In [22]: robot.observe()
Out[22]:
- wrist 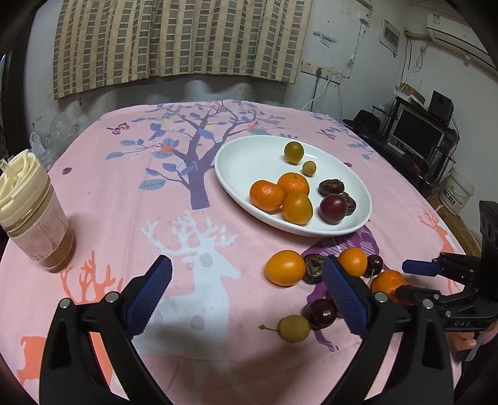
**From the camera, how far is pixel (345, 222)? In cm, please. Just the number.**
24.6

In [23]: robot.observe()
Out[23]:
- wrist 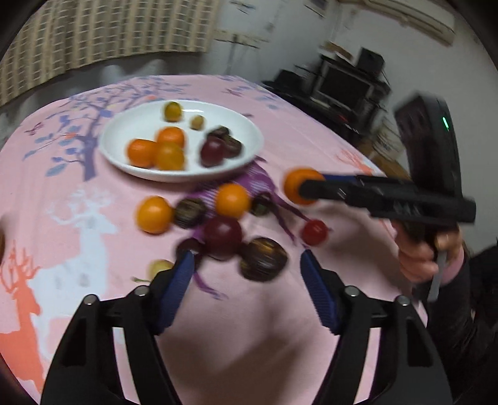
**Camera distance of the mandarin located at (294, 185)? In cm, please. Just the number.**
16.9

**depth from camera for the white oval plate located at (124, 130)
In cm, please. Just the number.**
25.8

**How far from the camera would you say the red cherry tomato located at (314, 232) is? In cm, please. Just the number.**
19.5

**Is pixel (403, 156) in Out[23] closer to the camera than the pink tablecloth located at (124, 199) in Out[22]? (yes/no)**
No.

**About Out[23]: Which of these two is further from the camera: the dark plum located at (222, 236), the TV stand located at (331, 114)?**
TV stand

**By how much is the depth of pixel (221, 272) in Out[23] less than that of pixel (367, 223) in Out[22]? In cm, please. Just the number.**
10.0

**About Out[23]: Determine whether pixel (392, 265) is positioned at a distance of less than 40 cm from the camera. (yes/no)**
Yes.

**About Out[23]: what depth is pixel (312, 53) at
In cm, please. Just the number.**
118.3

